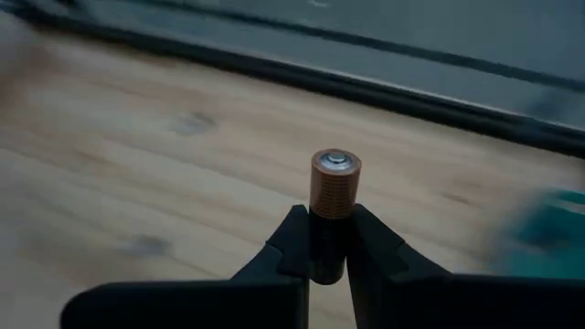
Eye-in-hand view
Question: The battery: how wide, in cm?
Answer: 1.3 centimeters

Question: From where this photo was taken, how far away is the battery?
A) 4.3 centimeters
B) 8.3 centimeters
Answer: B

